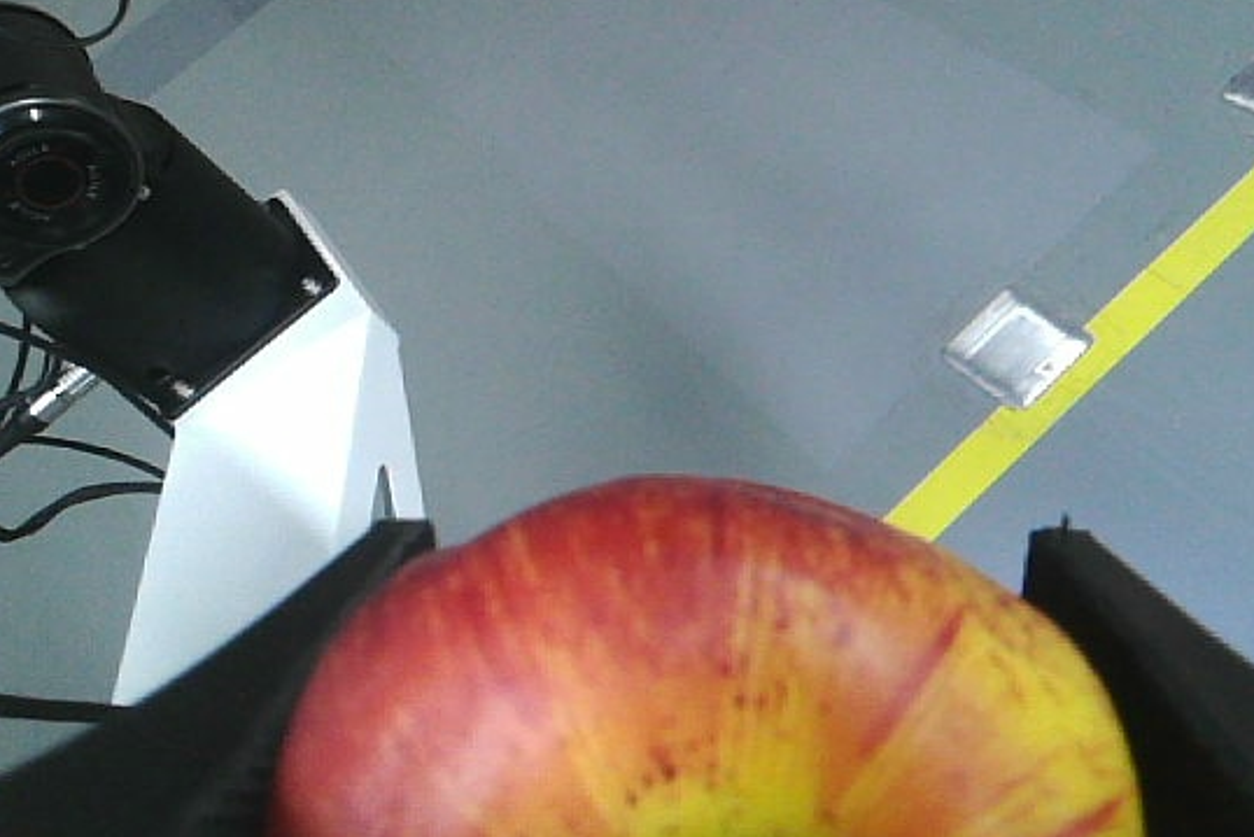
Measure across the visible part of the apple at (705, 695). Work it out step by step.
Real span ≈ 6.3 cm
Edges: (304, 695), (1105, 695)
Apparent span = 1105 - 304 = 801 px
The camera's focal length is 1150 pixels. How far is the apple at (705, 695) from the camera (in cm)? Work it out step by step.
Depth = focal length * real span / apparent span = 1150 * 6.3 / 801 = 9.0 cm
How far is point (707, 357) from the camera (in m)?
1.360
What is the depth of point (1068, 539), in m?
0.119
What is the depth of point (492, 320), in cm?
151.1
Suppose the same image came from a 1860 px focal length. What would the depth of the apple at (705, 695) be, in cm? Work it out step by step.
Depth = focal length * real span / apparent span = 1860 * 6.3 / 801 = 14.6 cm
